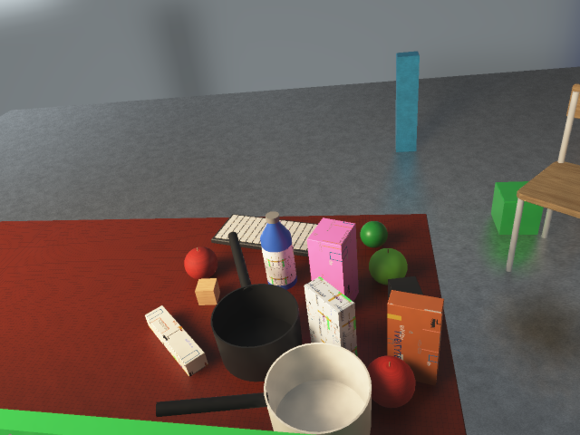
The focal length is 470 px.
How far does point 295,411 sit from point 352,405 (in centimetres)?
9.7

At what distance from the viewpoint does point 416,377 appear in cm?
83.1

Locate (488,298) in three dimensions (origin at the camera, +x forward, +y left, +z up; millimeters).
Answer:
(2284, -953, -392)

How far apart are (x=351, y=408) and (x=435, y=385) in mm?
155

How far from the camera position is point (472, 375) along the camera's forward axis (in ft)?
6.343

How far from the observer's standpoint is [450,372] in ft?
2.776

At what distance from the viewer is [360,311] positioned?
99.5 centimetres

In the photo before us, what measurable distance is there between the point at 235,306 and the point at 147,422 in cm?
55.0

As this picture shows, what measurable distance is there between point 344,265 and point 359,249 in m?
0.256

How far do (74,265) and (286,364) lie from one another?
0.738 meters

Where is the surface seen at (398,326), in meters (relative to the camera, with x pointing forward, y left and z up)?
(0.779, -0.179, -0.181)

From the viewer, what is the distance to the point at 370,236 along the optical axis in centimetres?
113.4

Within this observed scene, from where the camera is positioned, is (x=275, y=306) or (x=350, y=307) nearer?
(x=350, y=307)

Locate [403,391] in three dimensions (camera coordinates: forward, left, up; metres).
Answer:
(0.758, -0.183, -0.280)

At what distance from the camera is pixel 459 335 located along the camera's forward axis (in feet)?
6.932

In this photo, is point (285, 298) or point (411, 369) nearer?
point (411, 369)

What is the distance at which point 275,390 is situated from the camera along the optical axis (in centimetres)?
80.2

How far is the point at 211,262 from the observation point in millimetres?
1108

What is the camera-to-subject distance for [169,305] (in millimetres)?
1074

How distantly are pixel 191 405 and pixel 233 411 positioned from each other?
13.7 centimetres
